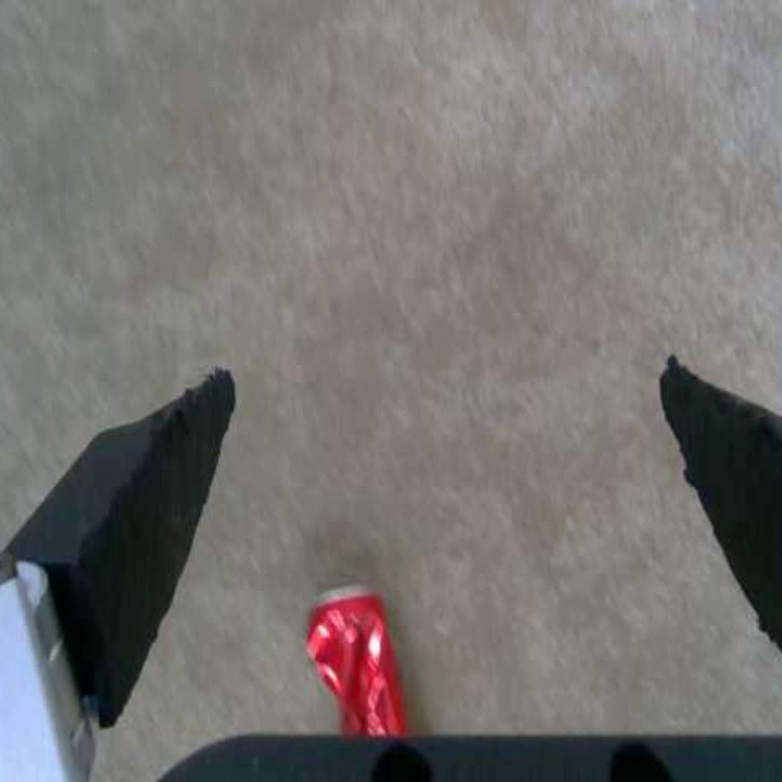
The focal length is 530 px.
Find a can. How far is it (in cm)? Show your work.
Position in the image: (357, 675)
Endpoints: (317, 674), (394, 657)
Apparent size = sqrt((394 - 317)^2 + (674 - 657)^2) = 79 px
Actual size: about 5.0 cm
Depth = focal length * actual size / apparent size = 530 * 5.0 / 79 = 33.5 cm
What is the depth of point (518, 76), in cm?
45.4
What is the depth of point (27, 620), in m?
0.06
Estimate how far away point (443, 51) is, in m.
0.45
